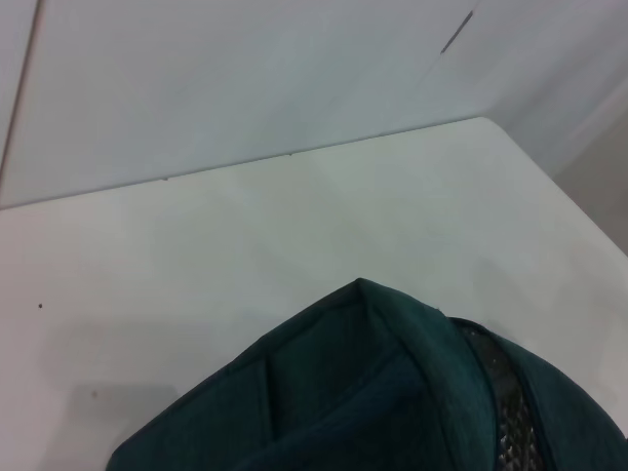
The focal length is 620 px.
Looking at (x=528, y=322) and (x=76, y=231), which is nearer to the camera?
(x=76, y=231)

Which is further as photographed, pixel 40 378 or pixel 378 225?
pixel 378 225

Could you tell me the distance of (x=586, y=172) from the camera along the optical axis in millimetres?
1439

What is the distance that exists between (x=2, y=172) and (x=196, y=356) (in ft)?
0.49

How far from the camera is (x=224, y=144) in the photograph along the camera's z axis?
46.2 cm

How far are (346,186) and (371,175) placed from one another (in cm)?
4.2

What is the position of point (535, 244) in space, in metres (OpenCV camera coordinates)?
(0.230, 0.010, 0.659)

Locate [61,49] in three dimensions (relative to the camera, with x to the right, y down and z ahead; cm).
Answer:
(-11.9, -8.8, 29.7)

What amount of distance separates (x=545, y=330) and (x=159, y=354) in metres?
0.36

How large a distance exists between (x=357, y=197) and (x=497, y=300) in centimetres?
15.4

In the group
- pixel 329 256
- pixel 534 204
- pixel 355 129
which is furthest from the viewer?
pixel 534 204

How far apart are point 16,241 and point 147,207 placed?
90mm

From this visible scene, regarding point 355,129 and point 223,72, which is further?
point 355,129

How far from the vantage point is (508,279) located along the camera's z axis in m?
0.59

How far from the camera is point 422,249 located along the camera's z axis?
21.84 inches

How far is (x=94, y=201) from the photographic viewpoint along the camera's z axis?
407 millimetres

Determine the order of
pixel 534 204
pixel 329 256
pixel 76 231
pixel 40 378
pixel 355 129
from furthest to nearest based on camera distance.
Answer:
pixel 534 204 → pixel 355 129 → pixel 329 256 → pixel 76 231 → pixel 40 378

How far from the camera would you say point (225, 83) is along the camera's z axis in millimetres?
401

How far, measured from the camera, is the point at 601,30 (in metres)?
0.80

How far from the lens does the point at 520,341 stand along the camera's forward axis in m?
0.54

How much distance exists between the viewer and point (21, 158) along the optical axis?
0.34 m

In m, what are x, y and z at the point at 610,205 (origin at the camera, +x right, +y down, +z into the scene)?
(0.664, -0.067, 1.430)

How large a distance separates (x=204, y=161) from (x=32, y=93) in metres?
0.17
